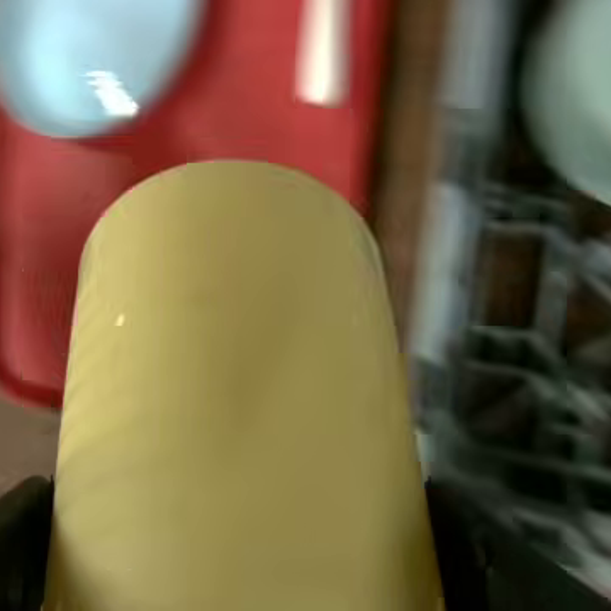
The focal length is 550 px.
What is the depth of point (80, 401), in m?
0.088
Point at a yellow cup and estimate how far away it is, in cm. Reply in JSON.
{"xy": [233, 391], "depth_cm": 7.8}
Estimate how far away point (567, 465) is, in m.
0.269
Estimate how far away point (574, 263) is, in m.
0.266
